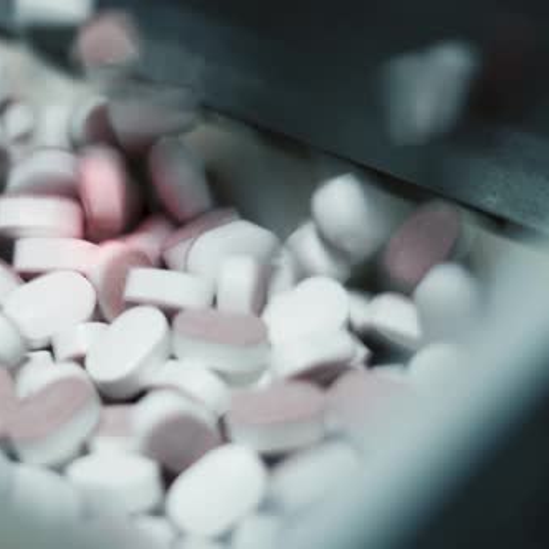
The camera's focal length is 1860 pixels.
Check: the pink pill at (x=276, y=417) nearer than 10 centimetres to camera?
no
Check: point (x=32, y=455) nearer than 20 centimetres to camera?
no
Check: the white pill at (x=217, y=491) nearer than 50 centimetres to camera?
yes
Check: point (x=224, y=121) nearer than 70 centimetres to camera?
yes
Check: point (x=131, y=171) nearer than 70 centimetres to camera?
yes
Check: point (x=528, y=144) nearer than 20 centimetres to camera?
no
